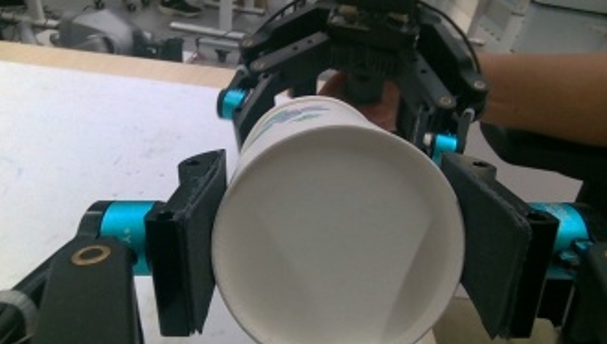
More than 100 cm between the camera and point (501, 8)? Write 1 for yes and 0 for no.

1

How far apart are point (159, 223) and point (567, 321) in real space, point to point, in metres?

0.081 m

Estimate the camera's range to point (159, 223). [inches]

3.0 in

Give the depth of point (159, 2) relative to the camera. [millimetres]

2950 mm

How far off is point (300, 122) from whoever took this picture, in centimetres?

9.2 cm

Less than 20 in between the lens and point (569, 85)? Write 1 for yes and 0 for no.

1

